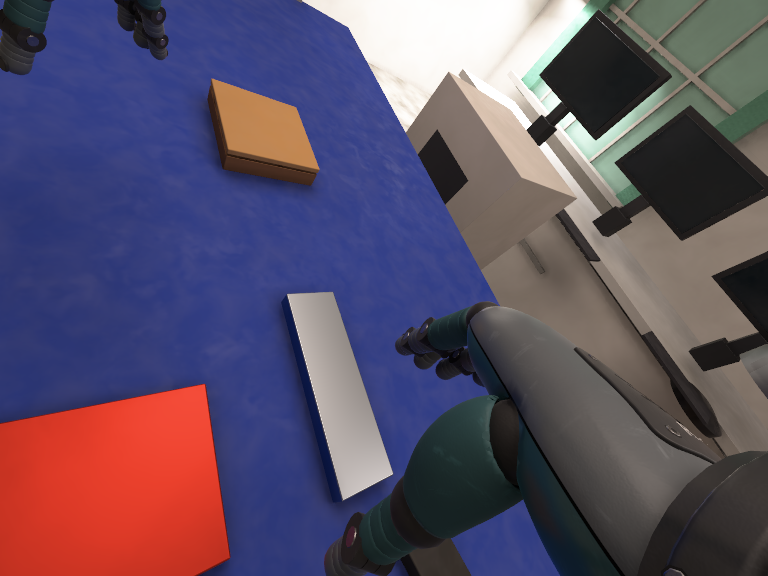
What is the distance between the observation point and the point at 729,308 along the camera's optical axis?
266.6 cm

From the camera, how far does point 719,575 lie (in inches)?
1.69

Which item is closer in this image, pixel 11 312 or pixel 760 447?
pixel 11 312

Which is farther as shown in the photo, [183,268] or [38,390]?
[183,268]

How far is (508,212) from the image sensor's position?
1.204 meters

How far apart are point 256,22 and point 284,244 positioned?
2.432 feet

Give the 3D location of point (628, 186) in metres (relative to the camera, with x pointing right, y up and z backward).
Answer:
(2.251, 0.934, -2.998)

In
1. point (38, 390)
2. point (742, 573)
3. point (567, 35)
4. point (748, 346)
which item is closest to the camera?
point (742, 573)

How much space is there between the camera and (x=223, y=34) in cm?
74.7

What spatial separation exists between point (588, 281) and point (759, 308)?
630mm

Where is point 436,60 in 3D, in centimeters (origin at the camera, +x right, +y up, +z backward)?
(61.7, 267.6, -383.0)

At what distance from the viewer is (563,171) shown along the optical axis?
2369 millimetres

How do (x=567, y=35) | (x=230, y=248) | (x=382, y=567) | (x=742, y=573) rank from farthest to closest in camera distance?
(x=567, y=35) → (x=230, y=248) → (x=382, y=567) → (x=742, y=573)

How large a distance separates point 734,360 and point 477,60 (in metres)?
4.090

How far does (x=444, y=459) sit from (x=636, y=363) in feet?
6.622

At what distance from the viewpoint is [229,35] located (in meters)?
0.758

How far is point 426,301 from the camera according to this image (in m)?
0.646

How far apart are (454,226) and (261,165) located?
1.688 feet

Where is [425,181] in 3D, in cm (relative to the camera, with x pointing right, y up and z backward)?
(11.8, 30.2, -92.2)

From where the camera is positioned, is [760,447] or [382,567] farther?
[760,447]

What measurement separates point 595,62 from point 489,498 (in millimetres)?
2412

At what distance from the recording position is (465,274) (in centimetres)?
78.0

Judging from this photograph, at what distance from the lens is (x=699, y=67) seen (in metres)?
2.688
